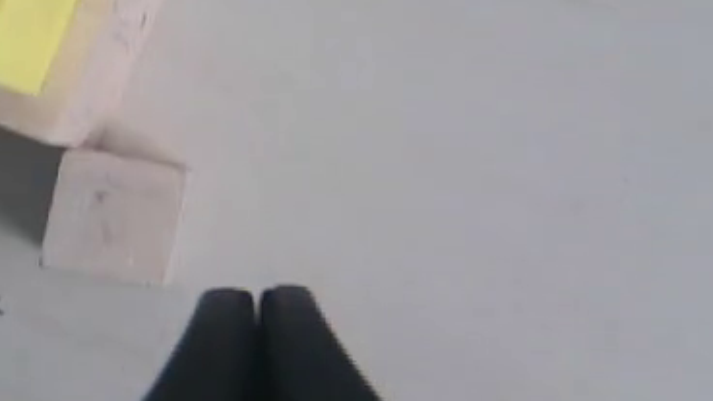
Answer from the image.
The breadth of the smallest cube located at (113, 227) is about 4 cm.
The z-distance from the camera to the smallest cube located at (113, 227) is 29 cm.
